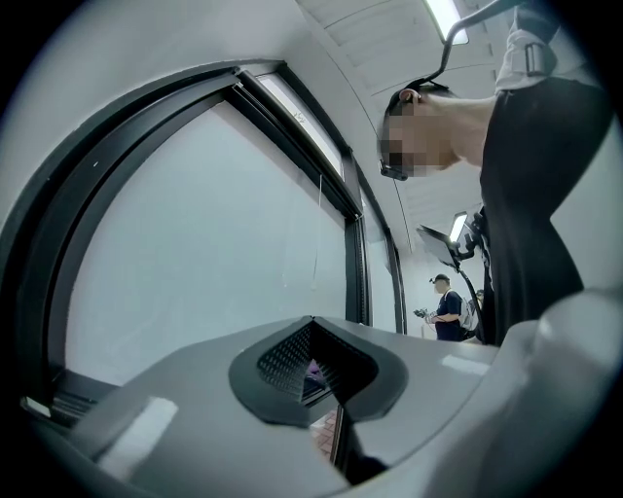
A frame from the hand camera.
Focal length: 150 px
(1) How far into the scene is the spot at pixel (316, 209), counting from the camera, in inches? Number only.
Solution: 24.2
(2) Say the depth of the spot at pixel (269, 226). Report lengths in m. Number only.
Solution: 0.388
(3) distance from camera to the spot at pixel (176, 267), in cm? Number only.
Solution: 19.3
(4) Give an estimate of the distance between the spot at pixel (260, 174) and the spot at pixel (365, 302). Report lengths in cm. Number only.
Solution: 67.6
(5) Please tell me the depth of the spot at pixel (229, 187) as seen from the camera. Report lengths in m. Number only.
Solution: 0.307
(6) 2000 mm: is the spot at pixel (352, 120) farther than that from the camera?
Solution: No.
